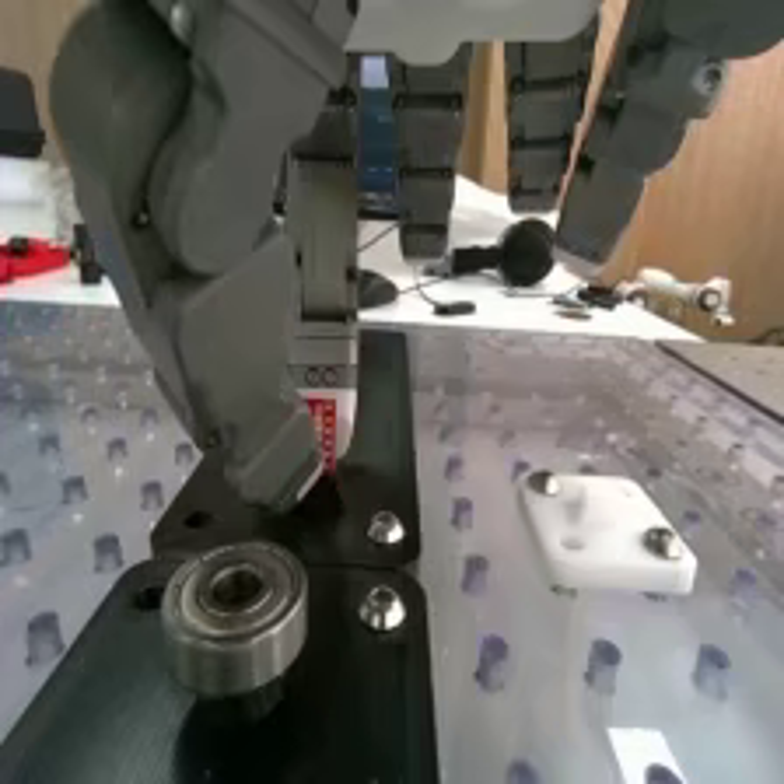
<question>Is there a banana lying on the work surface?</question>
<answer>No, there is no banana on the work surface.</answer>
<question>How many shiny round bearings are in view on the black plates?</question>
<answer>There is one shiny round bearing.</answer>
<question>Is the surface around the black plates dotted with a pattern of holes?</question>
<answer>Yes, it is.</answer>
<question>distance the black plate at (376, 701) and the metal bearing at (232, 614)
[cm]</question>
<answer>2.8cm.</answer>
